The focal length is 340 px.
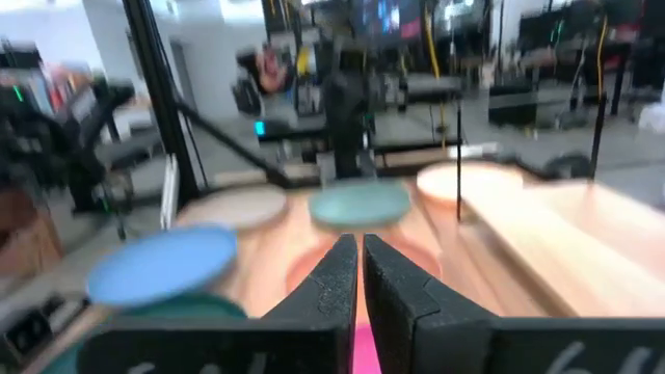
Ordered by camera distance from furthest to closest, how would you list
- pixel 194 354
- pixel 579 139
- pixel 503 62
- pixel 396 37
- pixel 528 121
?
pixel 503 62
pixel 528 121
pixel 579 139
pixel 396 37
pixel 194 354

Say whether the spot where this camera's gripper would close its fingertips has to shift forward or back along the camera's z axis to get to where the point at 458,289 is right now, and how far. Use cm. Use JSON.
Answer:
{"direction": "forward", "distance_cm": 27.0}

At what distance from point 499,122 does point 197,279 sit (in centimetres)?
390.1

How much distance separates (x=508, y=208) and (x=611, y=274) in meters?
0.15

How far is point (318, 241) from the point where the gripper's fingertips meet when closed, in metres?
0.41

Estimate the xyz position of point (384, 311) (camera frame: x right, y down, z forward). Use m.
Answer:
(0.013, 0.029, 0.080)

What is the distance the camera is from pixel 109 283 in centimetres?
42.8

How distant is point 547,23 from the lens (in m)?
3.55

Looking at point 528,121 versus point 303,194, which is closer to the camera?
point 303,194

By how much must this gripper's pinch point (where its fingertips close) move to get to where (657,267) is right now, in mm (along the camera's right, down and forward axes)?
(300, 56, 209)

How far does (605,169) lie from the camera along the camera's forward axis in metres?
2.46

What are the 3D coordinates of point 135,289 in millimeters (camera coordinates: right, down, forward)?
(-249, 128, 428)

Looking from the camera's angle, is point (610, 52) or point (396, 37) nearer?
point (396, 37)

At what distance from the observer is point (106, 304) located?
400 millimetres

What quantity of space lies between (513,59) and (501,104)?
0.73 m

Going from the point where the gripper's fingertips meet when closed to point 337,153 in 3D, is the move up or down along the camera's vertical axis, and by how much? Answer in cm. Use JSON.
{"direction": "up", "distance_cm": 9.6}

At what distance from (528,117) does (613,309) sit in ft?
12.44

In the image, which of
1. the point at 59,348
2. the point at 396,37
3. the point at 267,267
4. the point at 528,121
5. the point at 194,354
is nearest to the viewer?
the point at 194,354

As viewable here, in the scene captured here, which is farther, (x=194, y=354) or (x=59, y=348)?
(x=59, y=348)

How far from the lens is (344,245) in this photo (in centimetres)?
9.6

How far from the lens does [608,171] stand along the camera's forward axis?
7.960 feet

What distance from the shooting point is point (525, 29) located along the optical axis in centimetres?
377.2

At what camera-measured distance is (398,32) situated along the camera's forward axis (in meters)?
1.10

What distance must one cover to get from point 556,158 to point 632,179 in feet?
7.62

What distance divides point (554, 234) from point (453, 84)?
2.711ft

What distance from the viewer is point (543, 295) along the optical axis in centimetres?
35.4

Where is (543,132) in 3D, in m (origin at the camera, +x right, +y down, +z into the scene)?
(2.159, -0.575, 3.387)
